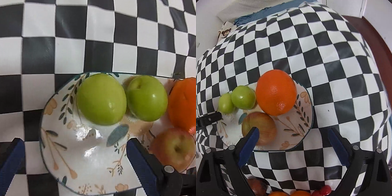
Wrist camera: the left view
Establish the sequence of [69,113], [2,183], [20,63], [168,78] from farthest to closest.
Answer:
1. [168,78]
2. [69,113]
3. [20,63]
4. [2,183]

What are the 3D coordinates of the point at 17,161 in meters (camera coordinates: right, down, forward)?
(-0.058, 0.048, 0.087)

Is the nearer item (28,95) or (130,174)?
(28,95)

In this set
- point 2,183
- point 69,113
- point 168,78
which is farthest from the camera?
point 168,78

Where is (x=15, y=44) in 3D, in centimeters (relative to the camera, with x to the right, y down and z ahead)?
(-8.9, -6.1, 13.2)

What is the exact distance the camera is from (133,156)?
10.4cm

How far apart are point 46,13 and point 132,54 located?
0.410 ft

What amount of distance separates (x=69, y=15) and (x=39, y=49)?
55 mm

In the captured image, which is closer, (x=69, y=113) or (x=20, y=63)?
(x=20, y=63)

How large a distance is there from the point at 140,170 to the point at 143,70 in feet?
0.485

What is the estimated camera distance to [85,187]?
0.510 ft

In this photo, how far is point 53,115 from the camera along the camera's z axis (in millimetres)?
163

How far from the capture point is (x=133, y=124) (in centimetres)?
20.1

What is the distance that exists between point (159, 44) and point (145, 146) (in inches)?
6.12

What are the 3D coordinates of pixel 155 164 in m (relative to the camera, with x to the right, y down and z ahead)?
(0.039, 0.042, 0.081)

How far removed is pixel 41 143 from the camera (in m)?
0.146

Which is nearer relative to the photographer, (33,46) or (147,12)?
(33,46)

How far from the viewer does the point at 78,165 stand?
0.557 ft

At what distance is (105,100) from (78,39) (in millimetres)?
81

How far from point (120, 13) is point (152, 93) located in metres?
0.111

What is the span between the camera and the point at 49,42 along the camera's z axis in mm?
150

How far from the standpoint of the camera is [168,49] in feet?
0.679

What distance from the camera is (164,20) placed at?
19.4cm
